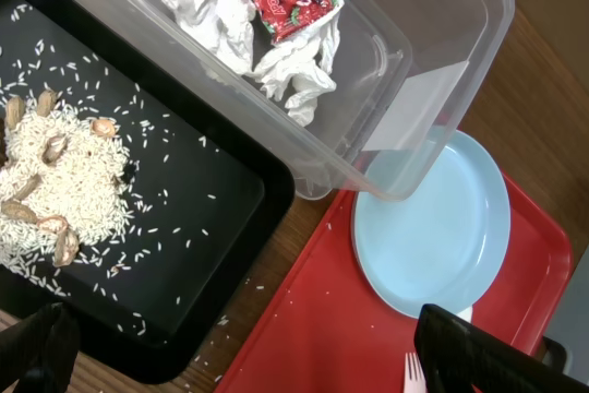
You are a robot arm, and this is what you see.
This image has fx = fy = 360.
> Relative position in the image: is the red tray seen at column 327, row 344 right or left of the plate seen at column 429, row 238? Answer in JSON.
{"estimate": "left"}
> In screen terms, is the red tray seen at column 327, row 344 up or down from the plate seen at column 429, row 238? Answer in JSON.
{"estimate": "down"}
